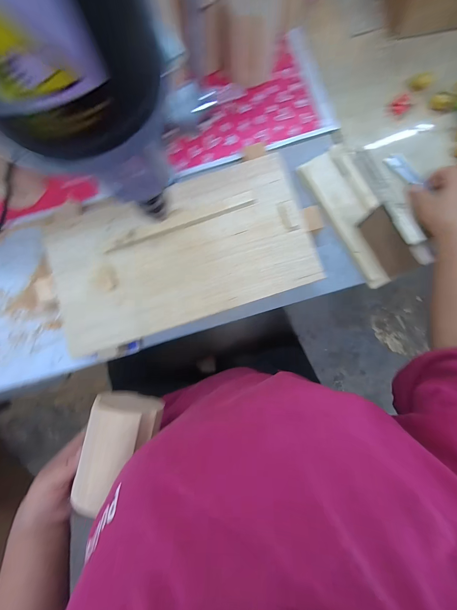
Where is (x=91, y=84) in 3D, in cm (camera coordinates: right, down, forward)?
(-4.9, -8.0, 9.2)

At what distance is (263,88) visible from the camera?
44.7 cm

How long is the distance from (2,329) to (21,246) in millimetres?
140

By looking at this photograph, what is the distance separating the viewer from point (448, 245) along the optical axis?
0.334 meters

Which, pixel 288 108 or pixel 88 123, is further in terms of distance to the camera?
pixel 288 108

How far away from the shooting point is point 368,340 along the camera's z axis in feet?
3.467

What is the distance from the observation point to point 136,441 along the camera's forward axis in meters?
0.266

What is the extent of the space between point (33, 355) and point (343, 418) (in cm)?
44.5

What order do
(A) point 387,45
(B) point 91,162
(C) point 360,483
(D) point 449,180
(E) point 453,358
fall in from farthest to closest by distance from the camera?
(A) point 387,45, (D) point 449,180, (E) point 453,358, (C) point 360,483, (B) point 91,162

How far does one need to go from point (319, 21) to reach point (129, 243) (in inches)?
20.64

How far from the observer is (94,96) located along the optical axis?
95mm

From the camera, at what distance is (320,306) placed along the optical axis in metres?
1.088

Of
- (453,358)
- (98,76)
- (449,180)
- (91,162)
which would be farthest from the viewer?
(449,180)

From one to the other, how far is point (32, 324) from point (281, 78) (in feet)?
1.949

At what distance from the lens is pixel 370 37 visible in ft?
1.484

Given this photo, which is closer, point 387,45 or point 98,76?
point 98,76

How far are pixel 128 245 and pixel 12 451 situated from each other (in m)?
1.163

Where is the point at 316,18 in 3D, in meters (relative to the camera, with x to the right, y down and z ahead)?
(0.158, -0.514, 0.454)

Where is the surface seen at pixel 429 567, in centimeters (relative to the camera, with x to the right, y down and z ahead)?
(9.4, 12.3, 11.9)

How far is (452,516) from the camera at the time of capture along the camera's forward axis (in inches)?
5.40

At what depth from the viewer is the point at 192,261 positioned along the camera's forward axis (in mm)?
389

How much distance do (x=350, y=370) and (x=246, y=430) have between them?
996mm

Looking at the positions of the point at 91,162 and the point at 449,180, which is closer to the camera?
the point at 91,162
